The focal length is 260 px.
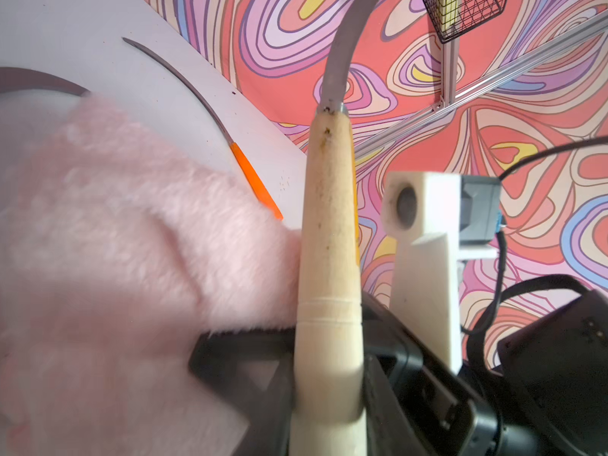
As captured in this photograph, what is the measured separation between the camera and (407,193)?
114 millimetres

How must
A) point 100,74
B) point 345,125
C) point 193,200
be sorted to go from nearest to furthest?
point 193,200, point 345,125, point 100,74

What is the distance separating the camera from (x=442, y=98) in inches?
28.71

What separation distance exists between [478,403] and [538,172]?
788 mm

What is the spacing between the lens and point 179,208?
8.5cm

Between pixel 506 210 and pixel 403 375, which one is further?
pixel 506 210

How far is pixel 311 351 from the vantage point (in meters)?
0.08

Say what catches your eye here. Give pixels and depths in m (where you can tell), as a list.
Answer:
- pink rag (114, 237)
- wooden-handled sickle (328, 237): 0.087 m

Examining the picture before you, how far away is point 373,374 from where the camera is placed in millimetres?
74

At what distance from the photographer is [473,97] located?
2.386 feet

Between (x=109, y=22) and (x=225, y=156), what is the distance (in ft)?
0.60

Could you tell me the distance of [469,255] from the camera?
11.0 centimetres

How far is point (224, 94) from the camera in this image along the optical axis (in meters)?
0.48

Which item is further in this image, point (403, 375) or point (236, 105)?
point (236, 105)

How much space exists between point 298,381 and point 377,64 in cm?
70.5

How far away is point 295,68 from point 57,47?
1.387 feet

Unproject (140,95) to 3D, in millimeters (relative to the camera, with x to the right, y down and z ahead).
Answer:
(-188, -145, 310)

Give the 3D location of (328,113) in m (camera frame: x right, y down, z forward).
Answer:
(0.011, -0.046, 0.108)
